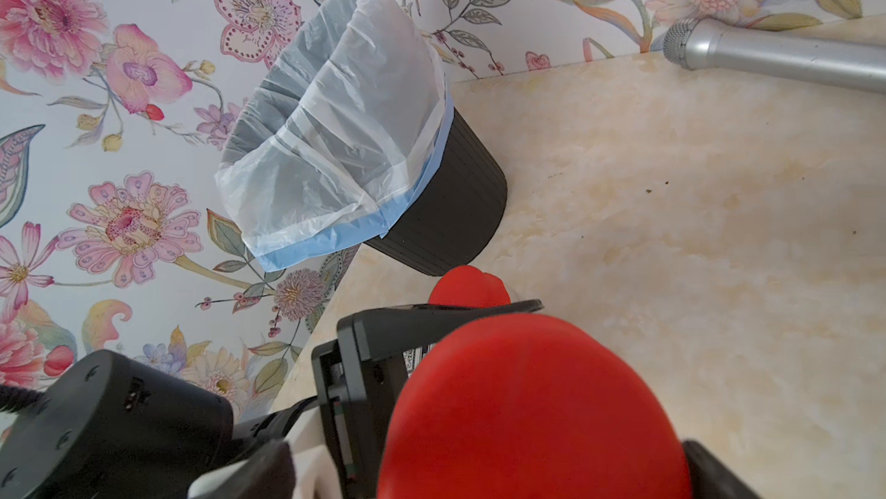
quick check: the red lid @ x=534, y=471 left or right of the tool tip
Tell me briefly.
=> Measured against the claw, the red lid @ x=534, y=471 lies right.
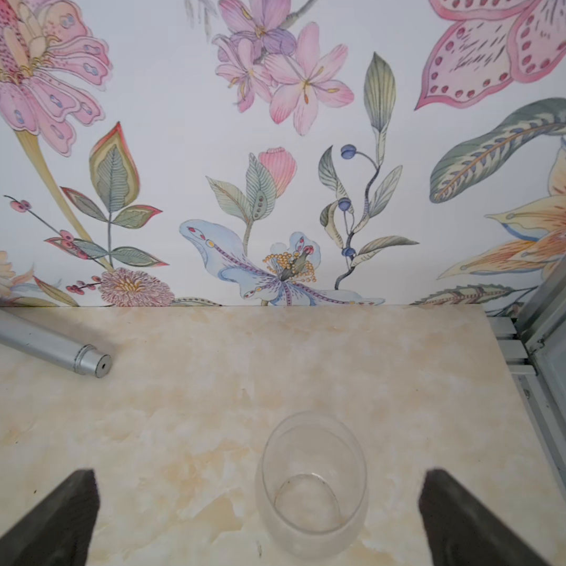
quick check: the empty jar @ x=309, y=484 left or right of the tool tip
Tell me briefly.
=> Measured against the claw, the empty jar @ x=309, y=484 lies right.
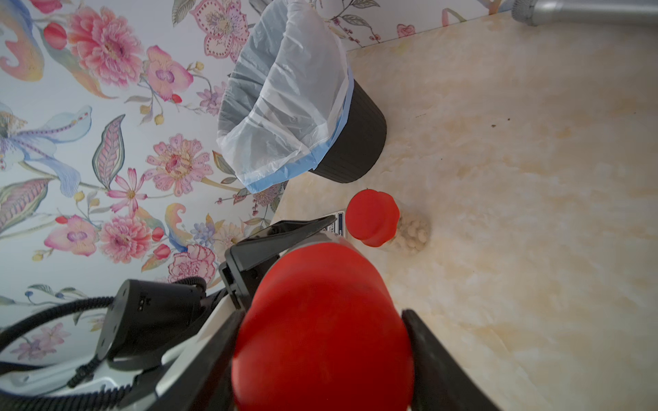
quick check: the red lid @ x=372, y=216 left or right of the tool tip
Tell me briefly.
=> Measured against the claw, the red lid @ x=372, y=216 lies right.
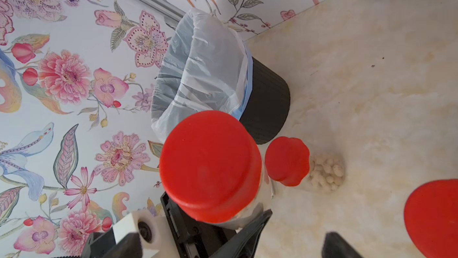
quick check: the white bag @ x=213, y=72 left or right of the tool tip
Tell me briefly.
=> Measured against the claw, the white bag @ x=213, y=72 lies left.
